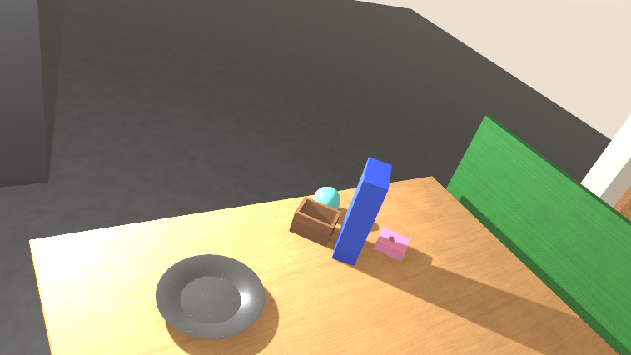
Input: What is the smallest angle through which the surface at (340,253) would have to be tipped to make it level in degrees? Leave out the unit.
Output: 90
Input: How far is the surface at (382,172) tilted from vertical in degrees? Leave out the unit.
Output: 90
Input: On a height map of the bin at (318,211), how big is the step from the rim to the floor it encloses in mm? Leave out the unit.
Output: 43
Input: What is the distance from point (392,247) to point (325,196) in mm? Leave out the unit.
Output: 168
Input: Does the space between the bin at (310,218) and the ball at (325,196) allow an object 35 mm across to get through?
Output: no
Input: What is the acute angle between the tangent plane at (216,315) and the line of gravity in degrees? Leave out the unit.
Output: 90
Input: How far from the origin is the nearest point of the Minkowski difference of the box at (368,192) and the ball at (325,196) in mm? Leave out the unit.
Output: 37
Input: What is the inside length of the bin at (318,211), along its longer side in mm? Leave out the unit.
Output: 65
